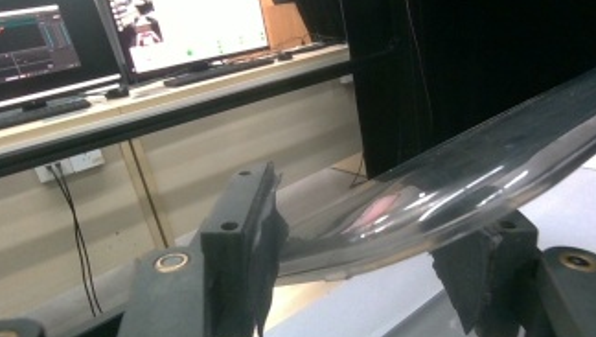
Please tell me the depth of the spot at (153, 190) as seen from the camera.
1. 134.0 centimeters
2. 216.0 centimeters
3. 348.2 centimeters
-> 1
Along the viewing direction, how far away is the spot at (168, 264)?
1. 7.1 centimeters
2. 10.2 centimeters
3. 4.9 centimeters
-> 1
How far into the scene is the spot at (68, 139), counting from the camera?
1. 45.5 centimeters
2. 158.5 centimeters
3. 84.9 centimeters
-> 3
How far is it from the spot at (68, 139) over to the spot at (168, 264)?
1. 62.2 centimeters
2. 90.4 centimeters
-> 2
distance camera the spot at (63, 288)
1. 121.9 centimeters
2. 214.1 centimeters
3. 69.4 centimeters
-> 1
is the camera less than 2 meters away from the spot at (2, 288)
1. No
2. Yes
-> 2
